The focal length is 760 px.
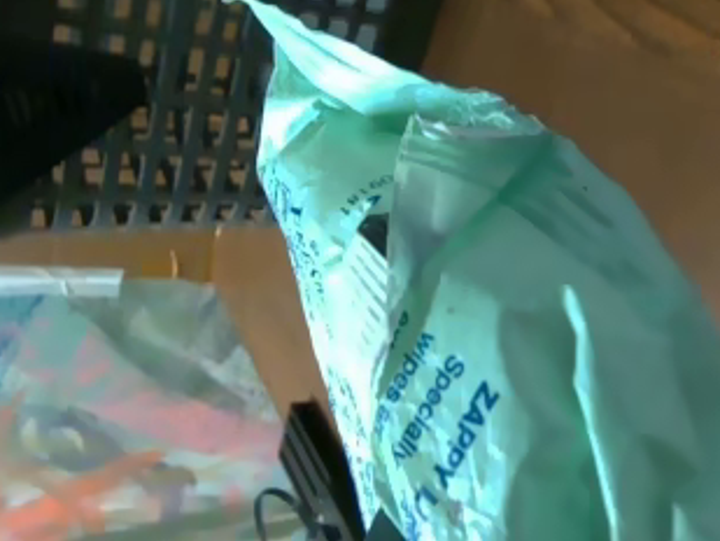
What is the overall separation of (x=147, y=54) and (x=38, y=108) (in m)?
0.232

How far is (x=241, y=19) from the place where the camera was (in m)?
0.467

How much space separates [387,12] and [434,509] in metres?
0.484

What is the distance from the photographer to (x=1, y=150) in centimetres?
23.4

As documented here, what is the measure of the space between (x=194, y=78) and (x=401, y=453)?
437 millimetres

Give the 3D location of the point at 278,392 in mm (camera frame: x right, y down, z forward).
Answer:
(-78, 123, 784)

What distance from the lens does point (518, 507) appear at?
0.065m

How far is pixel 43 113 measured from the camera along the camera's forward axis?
0.241 m

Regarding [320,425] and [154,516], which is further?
[154,516]

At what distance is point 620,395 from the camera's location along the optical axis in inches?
2.67

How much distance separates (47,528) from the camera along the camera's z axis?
112.8 centimetres

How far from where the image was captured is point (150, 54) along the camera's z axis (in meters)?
0.457

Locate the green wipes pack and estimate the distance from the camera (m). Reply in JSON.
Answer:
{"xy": [525, 395], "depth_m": 0.068}

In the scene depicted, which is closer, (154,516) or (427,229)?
(427,229)

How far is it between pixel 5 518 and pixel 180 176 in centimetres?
78.9

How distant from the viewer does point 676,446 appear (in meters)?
0.067

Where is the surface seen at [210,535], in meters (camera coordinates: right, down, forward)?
(-0.225, 0.412, 1.233)

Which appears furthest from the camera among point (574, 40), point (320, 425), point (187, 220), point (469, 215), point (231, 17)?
point (320, 425)
